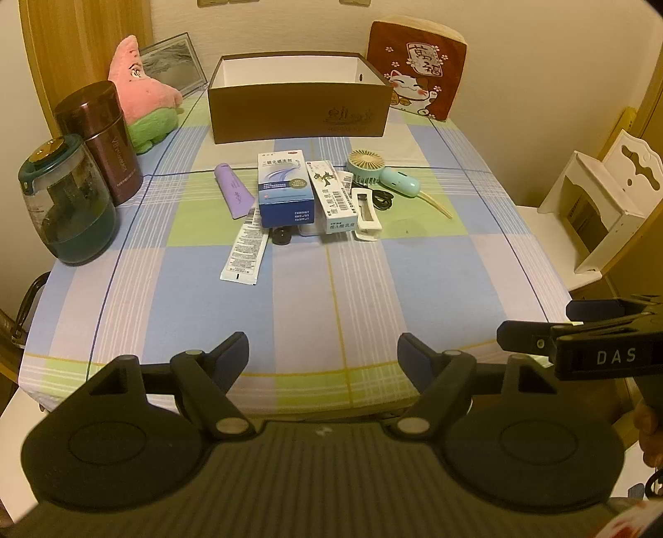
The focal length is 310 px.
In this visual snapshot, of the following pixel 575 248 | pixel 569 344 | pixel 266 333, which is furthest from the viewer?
pixel 575 248

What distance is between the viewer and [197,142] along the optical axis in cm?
55.0

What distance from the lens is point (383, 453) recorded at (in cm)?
5.2

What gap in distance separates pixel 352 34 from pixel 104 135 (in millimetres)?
712

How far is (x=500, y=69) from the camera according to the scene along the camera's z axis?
77.6cm

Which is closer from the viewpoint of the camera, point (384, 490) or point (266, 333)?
point (384, 490)

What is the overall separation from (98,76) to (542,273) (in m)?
0.88

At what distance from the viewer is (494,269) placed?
0.41 metres

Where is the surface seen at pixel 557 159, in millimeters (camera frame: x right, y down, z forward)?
(1112, -493, 1094)

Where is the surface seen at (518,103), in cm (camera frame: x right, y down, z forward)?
(73.6, -60.2, 88.2)

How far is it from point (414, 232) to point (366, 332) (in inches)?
7.16

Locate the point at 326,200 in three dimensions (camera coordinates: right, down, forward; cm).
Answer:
(0.3, -7.7, 37.9)

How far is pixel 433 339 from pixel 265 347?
0.19m

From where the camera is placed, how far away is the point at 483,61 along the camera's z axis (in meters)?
0.76

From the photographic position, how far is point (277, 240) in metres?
0.40

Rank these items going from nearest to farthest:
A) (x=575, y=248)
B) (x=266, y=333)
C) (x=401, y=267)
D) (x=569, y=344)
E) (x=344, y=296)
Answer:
1. (x=569, y=344)
2. (x=266, y=333)
3. (x=344, y=296)
4. (x=401, y=267)
5. (x=575, y=248)

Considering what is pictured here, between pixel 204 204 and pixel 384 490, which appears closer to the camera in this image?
pixel 384 490

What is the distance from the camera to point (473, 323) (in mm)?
350

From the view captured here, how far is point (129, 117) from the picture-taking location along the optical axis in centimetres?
44.0

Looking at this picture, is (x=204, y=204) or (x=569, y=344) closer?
(x=569, y=344)

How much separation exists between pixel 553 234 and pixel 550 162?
0.41m

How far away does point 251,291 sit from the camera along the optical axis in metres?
0.36

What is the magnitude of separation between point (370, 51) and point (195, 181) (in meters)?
0.51
